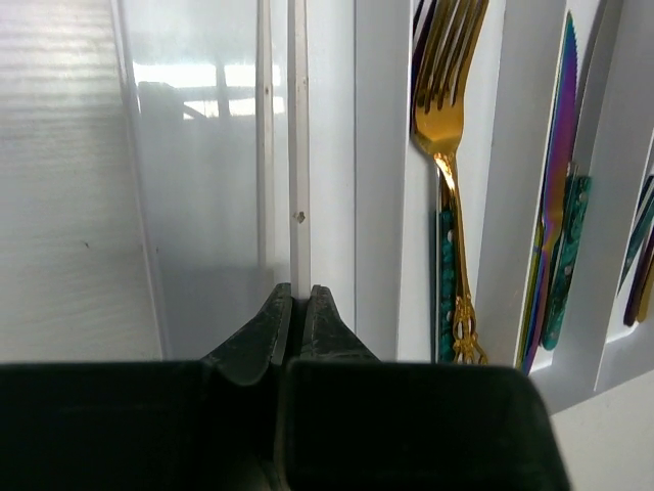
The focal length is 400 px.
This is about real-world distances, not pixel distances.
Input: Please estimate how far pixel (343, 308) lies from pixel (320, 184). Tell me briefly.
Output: The Euclidean distance from pixel (343, 308) to pixel (320, 184) measures 6.3 cm.
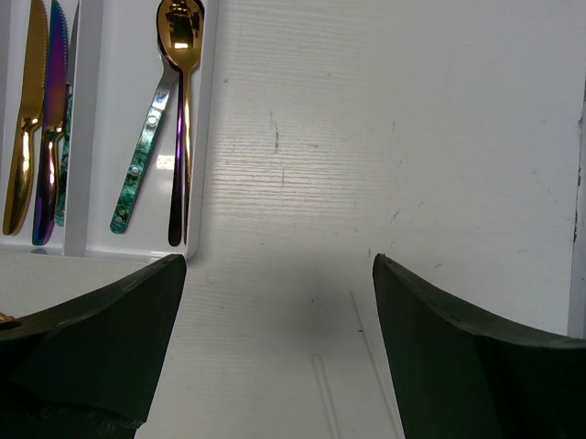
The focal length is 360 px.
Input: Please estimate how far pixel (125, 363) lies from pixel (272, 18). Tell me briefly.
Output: The Euclidean distance from pixel (125, 363) to pixel (272, 18) measures 31.3 cm.
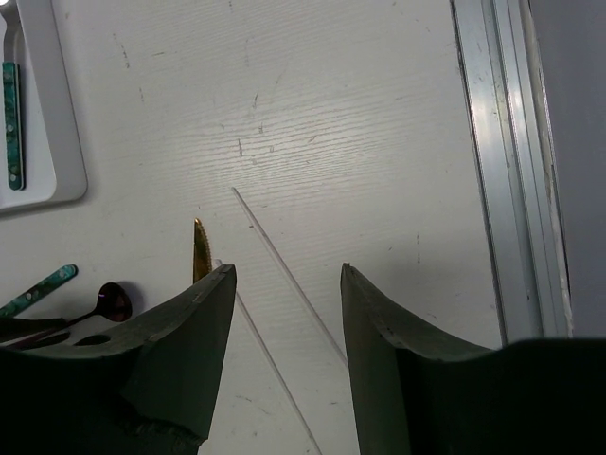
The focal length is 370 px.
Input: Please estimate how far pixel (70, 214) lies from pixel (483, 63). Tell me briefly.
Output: The Euclidean distance from pixel (70, 214) to pixel (483, 63) measures 39.1 cm.
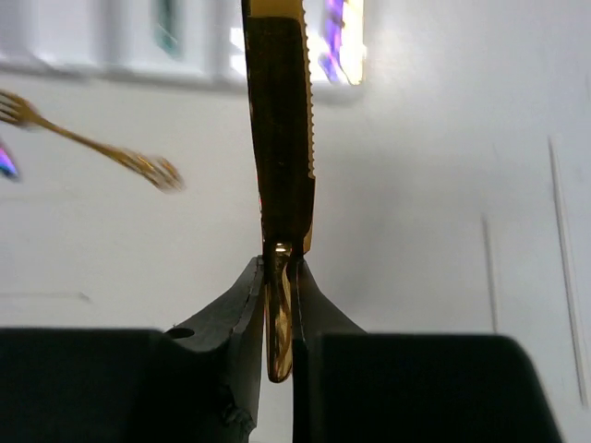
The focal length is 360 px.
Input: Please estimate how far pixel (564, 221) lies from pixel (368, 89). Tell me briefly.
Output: The Euclidean distance from pixel (564, 221) to pixel (368, 89) measures 17.5 cm.
